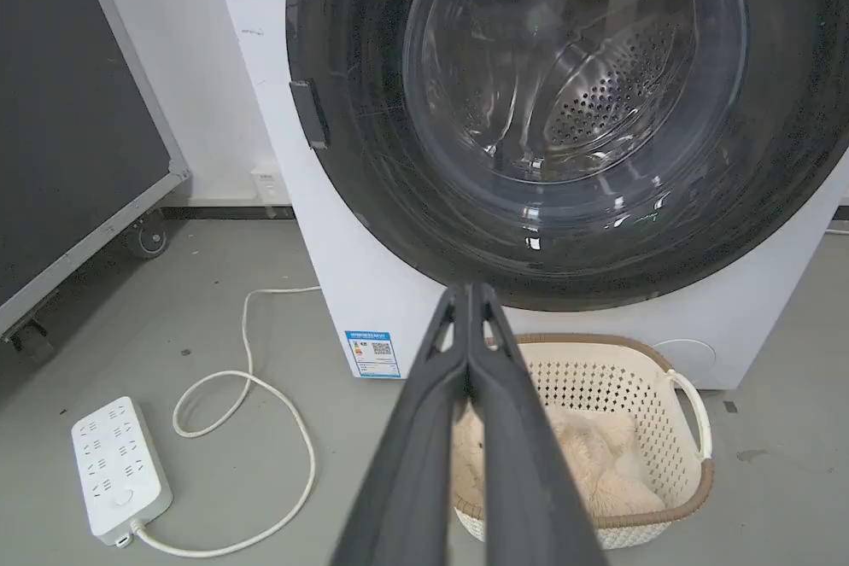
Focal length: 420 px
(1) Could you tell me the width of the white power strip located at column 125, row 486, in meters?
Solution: 0.108 meters
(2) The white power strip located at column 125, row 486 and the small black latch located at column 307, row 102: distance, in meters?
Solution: 0.602 meters
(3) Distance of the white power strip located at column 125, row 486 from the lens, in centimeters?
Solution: 56.5 centimeters
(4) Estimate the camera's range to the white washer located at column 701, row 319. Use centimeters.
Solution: 54.5 centimeters
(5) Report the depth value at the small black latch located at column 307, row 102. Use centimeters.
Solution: 37.4 centimeters
